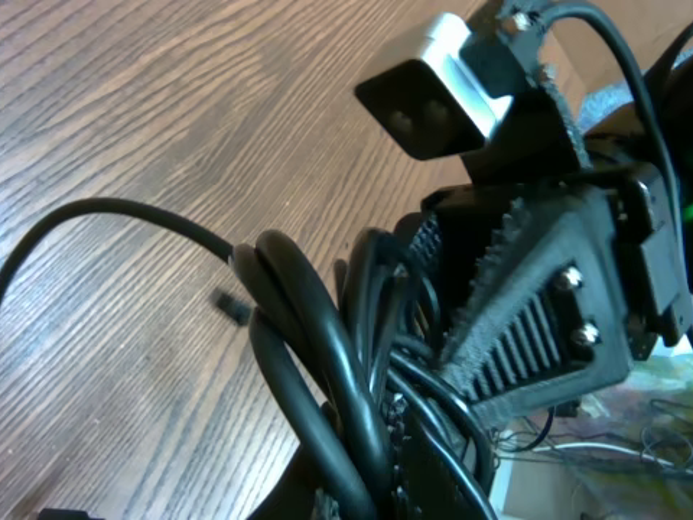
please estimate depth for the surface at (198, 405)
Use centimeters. That's 30.6cm.
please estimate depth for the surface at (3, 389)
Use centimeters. That's 25.1cm.
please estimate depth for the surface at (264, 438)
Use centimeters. That's 32.7cm.
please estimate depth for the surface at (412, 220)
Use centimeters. That's 19.4cm.
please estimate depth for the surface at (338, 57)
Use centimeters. That's 44.6cm.
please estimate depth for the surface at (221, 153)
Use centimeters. That's 35.2cm.
